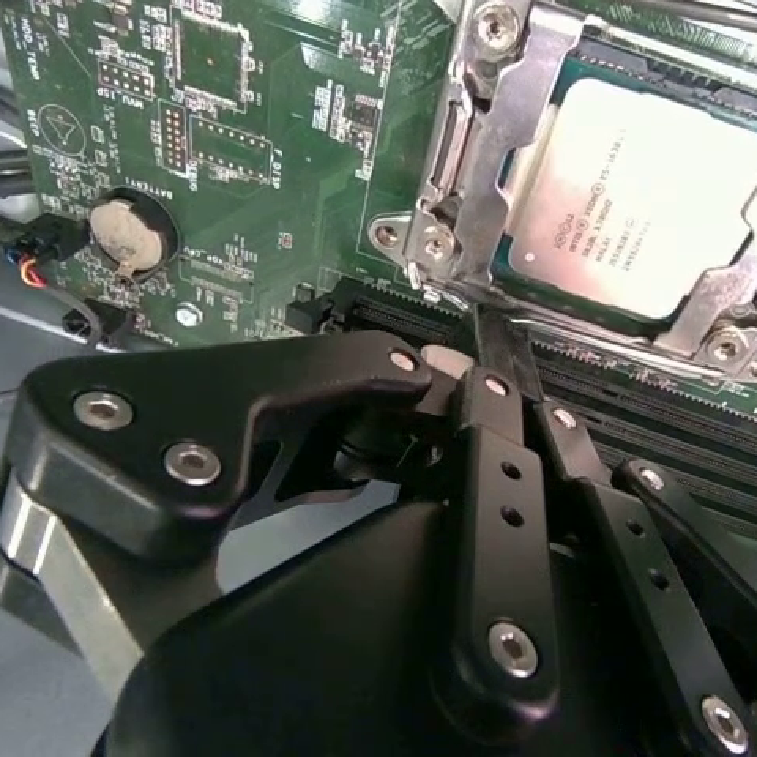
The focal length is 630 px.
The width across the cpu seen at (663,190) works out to 1.9 in.
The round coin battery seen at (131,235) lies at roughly 6.4 in from the camera.
